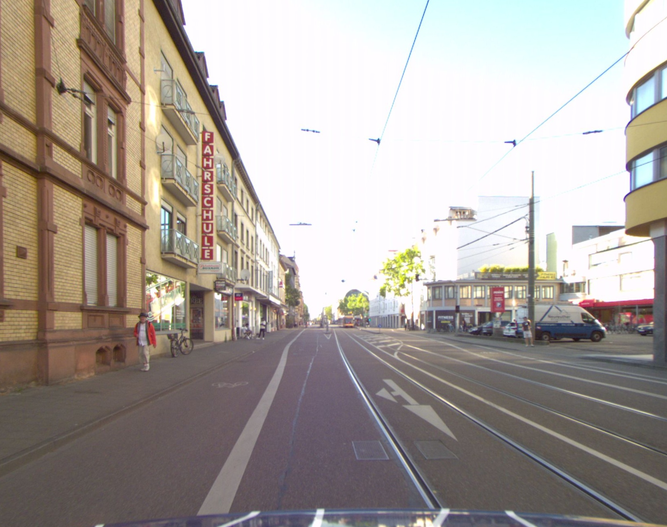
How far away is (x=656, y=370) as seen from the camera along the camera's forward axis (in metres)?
12.4

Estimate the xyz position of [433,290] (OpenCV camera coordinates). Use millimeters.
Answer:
(12846, 3693, 48537)

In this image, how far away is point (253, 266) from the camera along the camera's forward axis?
117 feet

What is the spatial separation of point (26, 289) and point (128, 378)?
3.38m

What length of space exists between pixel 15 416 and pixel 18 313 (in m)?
2.39

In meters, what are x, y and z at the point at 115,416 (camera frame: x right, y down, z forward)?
(-3.83, 2.66, 5.97)

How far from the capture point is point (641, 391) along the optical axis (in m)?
8.45

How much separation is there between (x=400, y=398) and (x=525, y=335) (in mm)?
18316

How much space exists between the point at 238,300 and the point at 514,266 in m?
37.0

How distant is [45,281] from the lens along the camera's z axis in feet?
25.2

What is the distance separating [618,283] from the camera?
41.6 m

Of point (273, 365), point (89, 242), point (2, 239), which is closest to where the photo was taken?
point (2, 239)

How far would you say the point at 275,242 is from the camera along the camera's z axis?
5438 centimetres

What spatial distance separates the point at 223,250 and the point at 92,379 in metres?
15.7

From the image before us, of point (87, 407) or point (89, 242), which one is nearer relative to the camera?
point (87, 407)

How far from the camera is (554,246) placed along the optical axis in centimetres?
5288

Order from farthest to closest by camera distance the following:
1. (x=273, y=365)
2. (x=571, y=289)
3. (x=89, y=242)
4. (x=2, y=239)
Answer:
(x=571, y=289) → (x=273, y=365) → (x=89, y=242) → (x=2, y=239)

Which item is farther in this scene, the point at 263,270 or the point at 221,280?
the point at 263,270

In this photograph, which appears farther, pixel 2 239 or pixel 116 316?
pixel 116 316

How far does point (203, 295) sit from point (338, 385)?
14.4m

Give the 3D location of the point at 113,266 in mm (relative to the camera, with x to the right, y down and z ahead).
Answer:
(-6529, 138, 10778)

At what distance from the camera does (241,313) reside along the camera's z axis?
28891mm

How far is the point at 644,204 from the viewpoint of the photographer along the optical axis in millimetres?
14087
